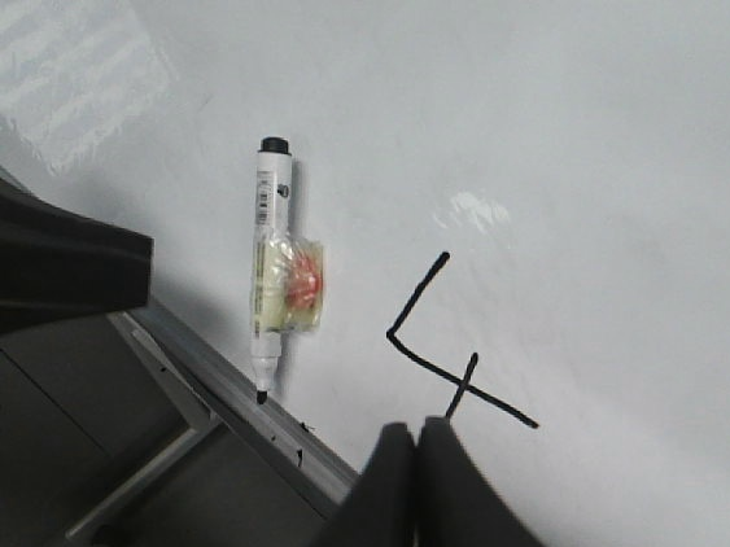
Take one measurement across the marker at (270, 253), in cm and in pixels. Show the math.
True size ≈ 12.8 cm
Edges: (264, 402), (275, 138)
Size in the image = √((275 - 264)² + (402 - 138)²) = 264 px
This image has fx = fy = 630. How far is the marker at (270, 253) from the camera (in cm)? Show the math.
Depth = focal length × true size / size in the image = 630 × 12.8 / 264 = 30.5 cm
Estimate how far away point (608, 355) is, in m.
0.24
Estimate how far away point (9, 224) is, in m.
0.23
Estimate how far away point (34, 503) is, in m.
1.14
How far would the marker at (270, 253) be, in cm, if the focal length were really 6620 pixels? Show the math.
Depth = focal length × true size / size in the image = 6620 × 12.8 / 264 = 321.0 cm
